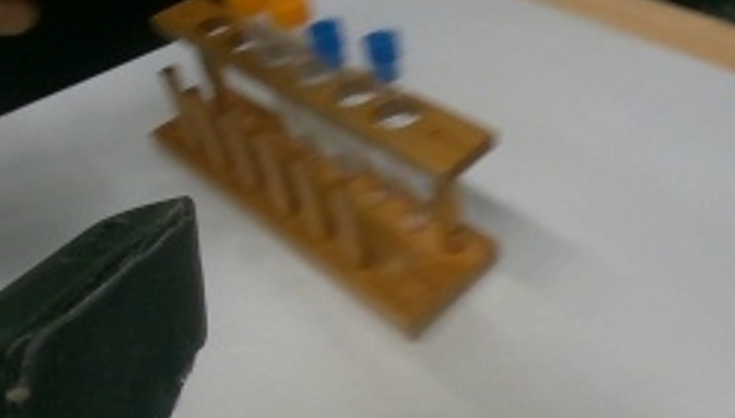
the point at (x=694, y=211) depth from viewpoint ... 34 centimetres
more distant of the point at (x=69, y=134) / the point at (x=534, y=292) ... The point at (x=69, y=134)
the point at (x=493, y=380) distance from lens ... 29 centimetres
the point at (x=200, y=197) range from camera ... 41 centimetres
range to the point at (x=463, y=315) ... 31 centimetres
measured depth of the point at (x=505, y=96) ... 44 centimetres
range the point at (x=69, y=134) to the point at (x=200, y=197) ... 14 centimetres
